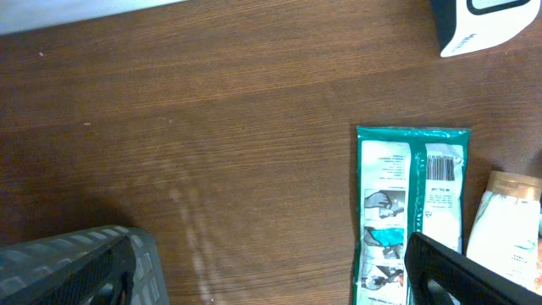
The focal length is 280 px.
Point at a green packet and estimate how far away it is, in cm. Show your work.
Pixel: (411, 158)
Edge pixels: (357, 215), (460, 218)
Size in pixels = √((460 − 357)² + (218 − 215)²) = 103 px
Actual size ≈ 12.8 cm
Distance from the camera = focal length × actual size / size in pixels = 280 × 12.8 / 103 = 34.8 cm
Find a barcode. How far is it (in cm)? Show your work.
Pixel: (439, 162)
Edge pixels: (427, 168), (453, 168)
Size in pixels = 453 − 427 = 26 px
Actual size ≈ 3.3 cm
Distance from the camera = focal length × actual size / size in pixels = 280 × 3.3 / 26 = 35.5 cm
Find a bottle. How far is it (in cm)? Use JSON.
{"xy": [503, 241], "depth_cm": 31.8}
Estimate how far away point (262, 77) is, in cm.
38.2
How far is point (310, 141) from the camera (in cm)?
37.4
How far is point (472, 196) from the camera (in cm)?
35.7
